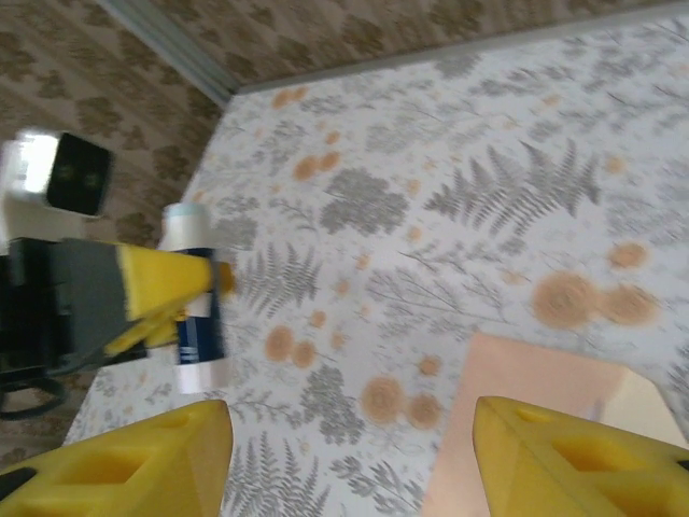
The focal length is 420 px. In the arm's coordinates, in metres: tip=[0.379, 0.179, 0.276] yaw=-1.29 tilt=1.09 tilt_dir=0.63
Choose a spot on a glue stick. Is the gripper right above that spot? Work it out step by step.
Glue stick: pixel (205, 368)
Where the gripper would land: (561, 475)
Gap right in the image: about -0.115 m
Gap up in the image: about 0.042 m
Image right, in the arm's axes = (cos(yaw), sin(yaw)) = (cos(-1.29), sin(-1.29)) = (0.277, -0.961)
Image up, in the arm's axes = (-sin(yaw), cos(yaw)) = (0.961, 0.277)
Move = gap right * image right + gap up * image up = -0.115 * (0.277, -0.961) + 0.042 * (0.961, 0.277) = (0.009, 0.122) m
Target = tip + move = (0.379, 0.179) + (0.009, 0.122) = (0.388, 0.301) m
Distance to move = sqrt(0.009^2 + 0.122^2) = 0.122 m
Lined up (within 0.02 m)? 0.122 >= 0.02, so no
